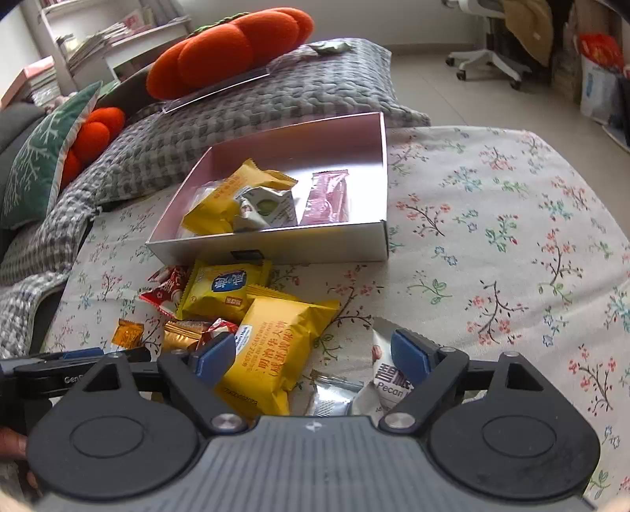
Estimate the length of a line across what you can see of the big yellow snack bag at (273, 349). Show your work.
True size ≈ 5.0 cm
Edges: (236, 332), (305, 365)
Size in pixels = √((305 − 236)² + (365 − 332)²) = 76 px
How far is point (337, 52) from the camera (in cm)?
50.1
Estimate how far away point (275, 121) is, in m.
0.378
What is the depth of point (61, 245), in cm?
38.1
